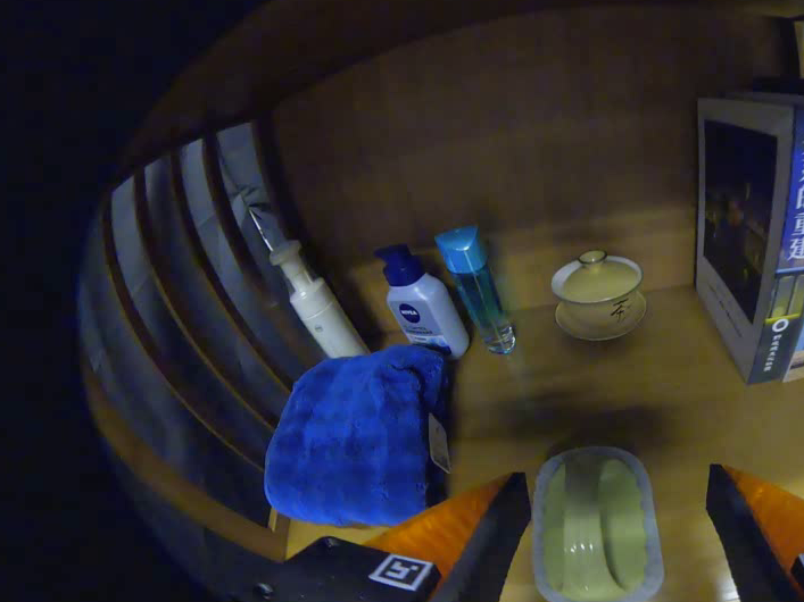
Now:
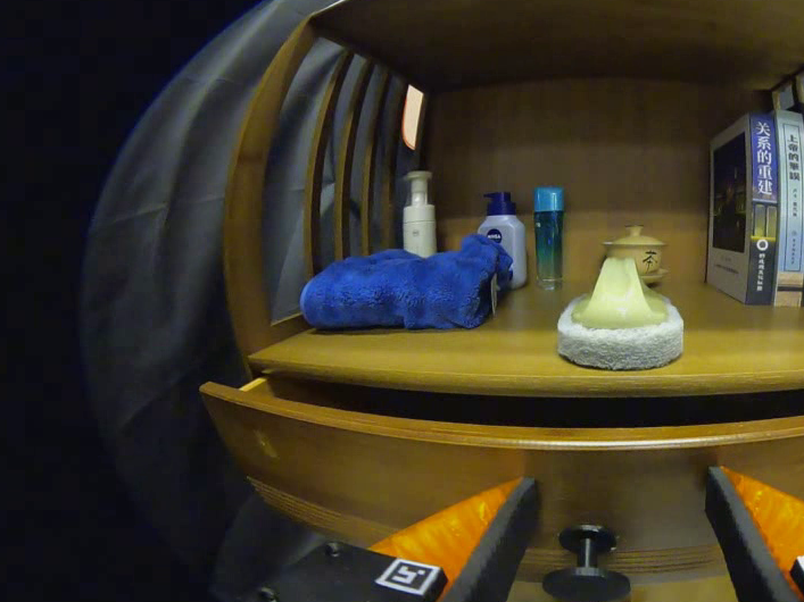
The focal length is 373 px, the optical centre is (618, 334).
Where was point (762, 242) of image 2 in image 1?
[781, 322]
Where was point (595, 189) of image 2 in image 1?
[527, 194]
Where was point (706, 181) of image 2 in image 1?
[692, 159]
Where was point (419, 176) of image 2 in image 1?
[287, 255]
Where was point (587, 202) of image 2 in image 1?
[518, 215]
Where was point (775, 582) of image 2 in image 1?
on the gripper
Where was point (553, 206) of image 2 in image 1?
[472, 265]
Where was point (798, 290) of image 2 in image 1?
out of view
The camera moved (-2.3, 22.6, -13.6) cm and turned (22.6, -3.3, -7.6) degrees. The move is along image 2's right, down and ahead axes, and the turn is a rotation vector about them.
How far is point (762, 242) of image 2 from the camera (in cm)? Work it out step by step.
Match in image 1: (781, 322)
Lens distortion: too large to triangulate
Depth ≈ 37.9 cm
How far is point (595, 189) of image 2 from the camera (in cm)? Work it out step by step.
Match in image 1: (527, 194)
Lens distortion: too large to triangulate
Depth ≈ 52.5 cm
